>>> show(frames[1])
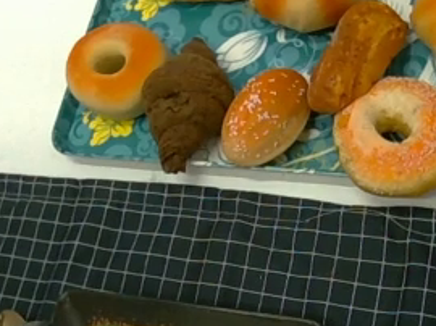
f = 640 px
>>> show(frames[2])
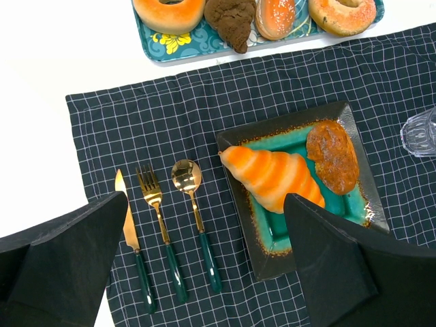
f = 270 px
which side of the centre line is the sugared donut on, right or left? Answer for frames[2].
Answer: Right.
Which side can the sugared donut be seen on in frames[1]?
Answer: Right.
